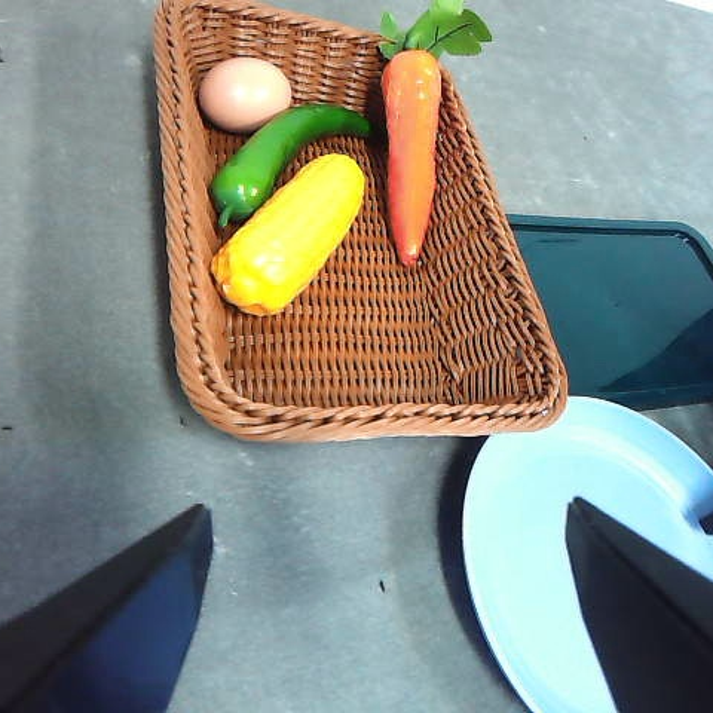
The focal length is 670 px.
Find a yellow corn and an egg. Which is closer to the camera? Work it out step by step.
Yellow corn: pixel (287, 232), depth ~ 33.9 cm
Egg: pixel (245, 92), depth ~ 40.5 cm
Compare the depths: 33.9 < 40.5
Answer: yellow corn
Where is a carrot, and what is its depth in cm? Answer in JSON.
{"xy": [412, 135], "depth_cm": 42.7}
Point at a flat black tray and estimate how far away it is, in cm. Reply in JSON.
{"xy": [633, 305], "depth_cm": 50.9}
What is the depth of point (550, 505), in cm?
38.2
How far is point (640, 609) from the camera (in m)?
0.092
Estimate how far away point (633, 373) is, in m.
0.467
